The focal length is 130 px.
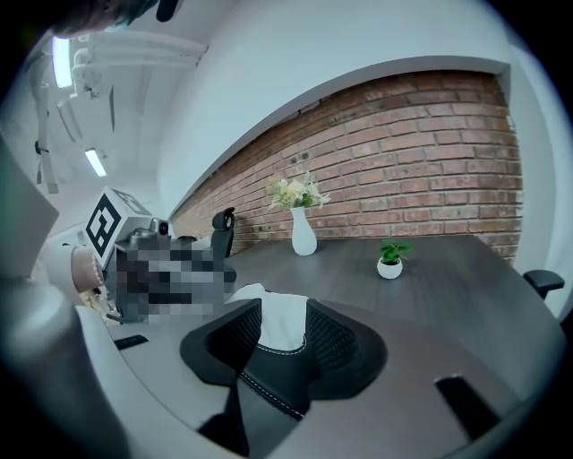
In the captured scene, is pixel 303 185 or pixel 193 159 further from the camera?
pixel 193 159

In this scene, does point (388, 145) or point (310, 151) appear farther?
point (310, 151)

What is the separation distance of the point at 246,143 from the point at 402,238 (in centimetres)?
102.3

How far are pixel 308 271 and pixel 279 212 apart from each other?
1.630ft

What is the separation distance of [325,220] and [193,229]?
2.233m

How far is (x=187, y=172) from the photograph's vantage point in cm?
129.3

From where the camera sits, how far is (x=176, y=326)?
10.55 inches

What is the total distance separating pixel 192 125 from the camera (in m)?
0.987

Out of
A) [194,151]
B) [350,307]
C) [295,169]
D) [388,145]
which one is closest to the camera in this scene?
[350,307]

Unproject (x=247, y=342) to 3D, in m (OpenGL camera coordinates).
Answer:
(-0.025, -0.076, -0.076)

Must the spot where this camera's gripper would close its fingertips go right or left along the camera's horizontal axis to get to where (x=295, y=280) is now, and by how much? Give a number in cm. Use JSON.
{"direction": "right", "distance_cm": 4.0}

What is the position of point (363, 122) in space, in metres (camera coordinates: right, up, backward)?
(0.339, 0.471, -0.432)

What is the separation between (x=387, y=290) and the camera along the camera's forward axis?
255 mm

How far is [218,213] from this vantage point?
3.213 feet

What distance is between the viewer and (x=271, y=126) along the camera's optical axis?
2.143 feet

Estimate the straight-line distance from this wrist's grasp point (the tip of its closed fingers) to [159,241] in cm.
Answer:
16.5

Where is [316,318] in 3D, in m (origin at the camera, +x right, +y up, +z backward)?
(0.022, -0.058, -0.082)

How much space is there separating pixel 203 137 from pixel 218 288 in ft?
4.376

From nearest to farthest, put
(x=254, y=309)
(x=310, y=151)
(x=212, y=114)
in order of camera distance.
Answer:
(x=254, y=309) < (x=310, y=151) < (x=212, y=114)

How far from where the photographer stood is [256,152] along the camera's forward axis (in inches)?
32.12

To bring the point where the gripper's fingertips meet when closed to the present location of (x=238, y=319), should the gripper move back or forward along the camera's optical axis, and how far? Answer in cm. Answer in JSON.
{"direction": "back", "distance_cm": 3.4}

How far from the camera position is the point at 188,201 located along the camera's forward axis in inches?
74.22

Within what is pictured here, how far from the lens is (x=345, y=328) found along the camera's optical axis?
5.7 centimetres

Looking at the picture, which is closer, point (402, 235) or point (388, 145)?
point (388, 145)

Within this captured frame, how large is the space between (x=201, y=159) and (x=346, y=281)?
4.565 feet

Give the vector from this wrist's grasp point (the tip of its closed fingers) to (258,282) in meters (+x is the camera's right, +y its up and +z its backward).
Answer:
(-0.082, -0.118, -0.335)

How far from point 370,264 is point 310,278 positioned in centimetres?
19.6
